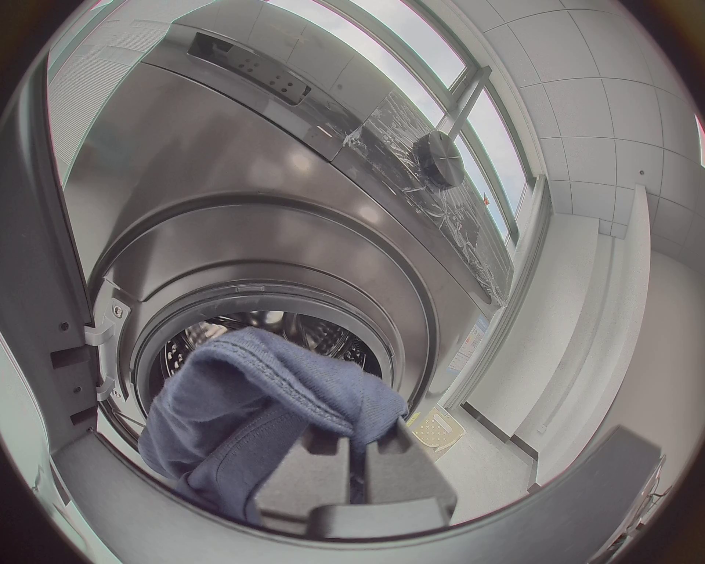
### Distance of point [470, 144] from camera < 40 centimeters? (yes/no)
no

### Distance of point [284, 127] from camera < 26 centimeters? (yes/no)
yes

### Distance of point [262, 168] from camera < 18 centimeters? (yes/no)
yes

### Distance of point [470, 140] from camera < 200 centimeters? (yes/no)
yes

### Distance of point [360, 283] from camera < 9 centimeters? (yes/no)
no

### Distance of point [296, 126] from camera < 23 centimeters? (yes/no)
yes

